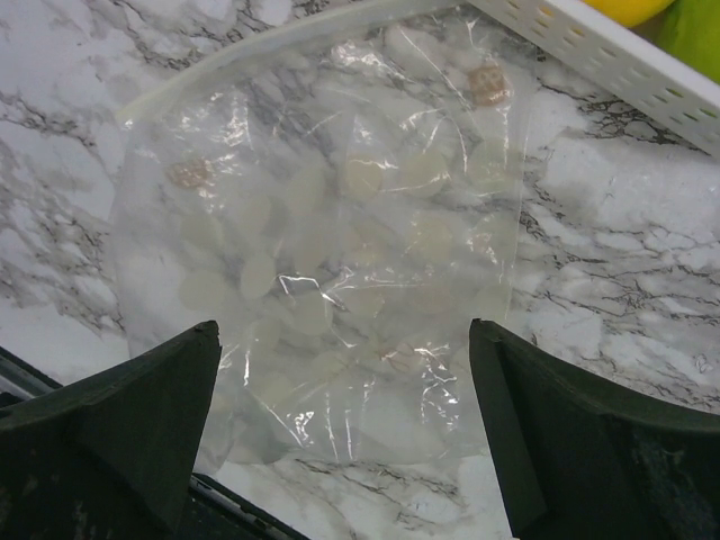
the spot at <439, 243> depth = 27.4 cm
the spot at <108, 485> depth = 8.4 cm
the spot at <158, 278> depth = 34.0 cm
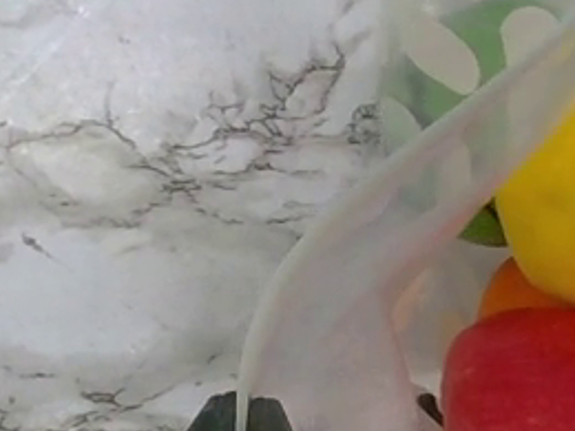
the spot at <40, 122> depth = 34.5 cm
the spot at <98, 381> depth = 34.9 cm
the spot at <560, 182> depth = 21.5 cm
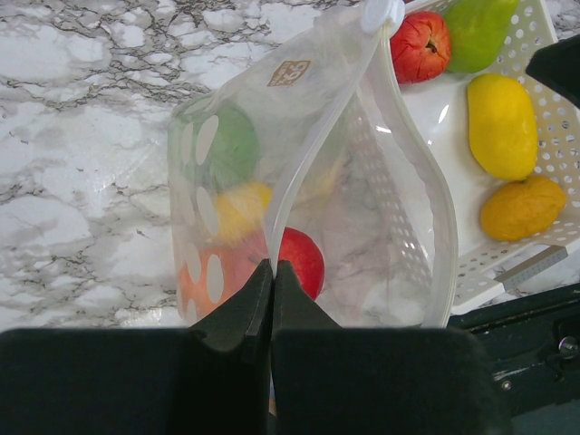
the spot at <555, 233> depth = 38.0 cm
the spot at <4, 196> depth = 33.4 cm
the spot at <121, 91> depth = 34.6 cm
